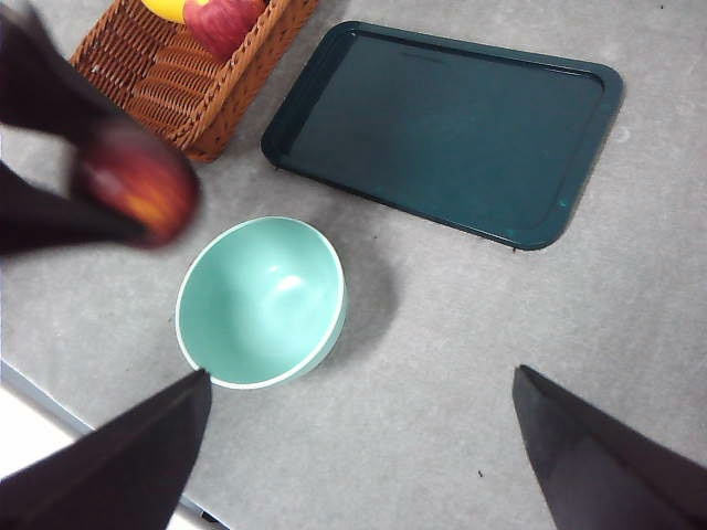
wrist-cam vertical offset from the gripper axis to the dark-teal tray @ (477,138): 2 centimetres up.
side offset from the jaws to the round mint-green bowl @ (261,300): 8 centimetres to the left.
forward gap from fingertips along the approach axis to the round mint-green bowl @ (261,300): 25 centimetres.
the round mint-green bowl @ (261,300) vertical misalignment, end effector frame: 10 centimetres down.
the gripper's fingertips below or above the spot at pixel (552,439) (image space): Above.
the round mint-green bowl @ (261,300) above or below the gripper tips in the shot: Above.
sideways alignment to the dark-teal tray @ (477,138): 9 centimetres to the right.
